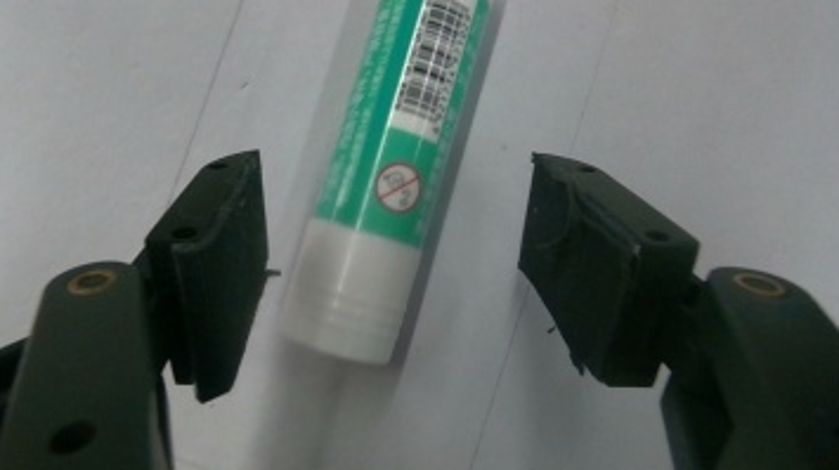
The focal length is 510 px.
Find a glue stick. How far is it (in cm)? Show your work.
Position in the image: (367, 225)
Edge pixels: (341, 136), (445, 165)
Size in the image = √((445 - 341)² + (165 - 136)²) = 108 px
Physical size ≈ 2.3 cm
Depth = focal length × physical size / size in the image = 510 × 2.3 / 108 = 10.9 cm
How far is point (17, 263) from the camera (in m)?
0.132
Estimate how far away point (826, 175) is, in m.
0.121
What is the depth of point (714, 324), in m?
0.064
